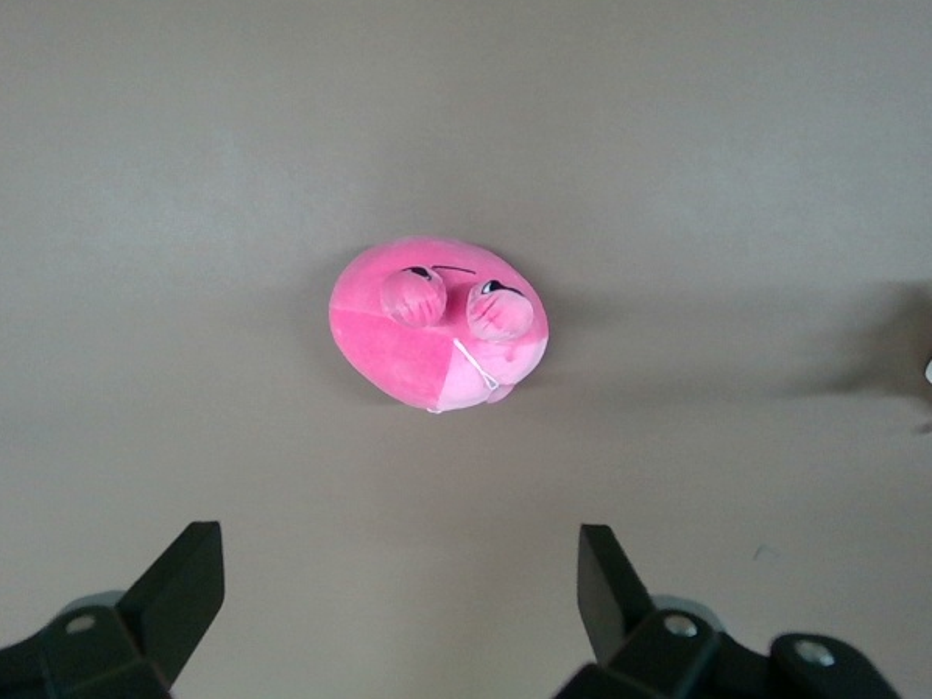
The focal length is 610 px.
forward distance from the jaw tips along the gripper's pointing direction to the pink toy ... 30 centimetres
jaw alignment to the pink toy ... 1 centimetre right, 4 centimetres up
